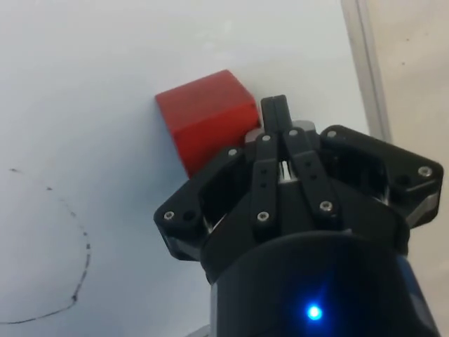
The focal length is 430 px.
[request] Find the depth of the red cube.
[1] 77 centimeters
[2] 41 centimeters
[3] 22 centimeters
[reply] 3
